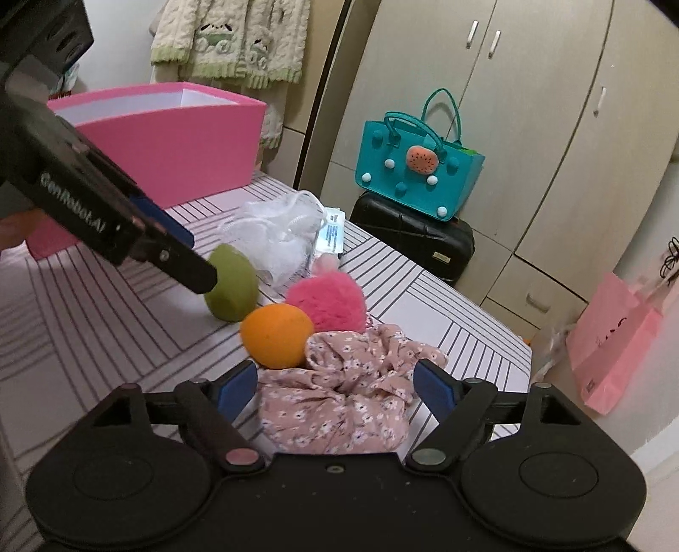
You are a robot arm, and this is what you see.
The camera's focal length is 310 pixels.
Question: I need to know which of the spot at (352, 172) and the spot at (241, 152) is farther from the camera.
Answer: the spot at (352, 172)

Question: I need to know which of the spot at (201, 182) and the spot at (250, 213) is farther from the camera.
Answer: the spot at (201, 182)

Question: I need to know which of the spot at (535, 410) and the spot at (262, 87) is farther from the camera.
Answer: the spot at (262, 87)

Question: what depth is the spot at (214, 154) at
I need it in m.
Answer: 0.31 meters

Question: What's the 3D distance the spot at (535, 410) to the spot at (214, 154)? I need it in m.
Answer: 0.35 meters

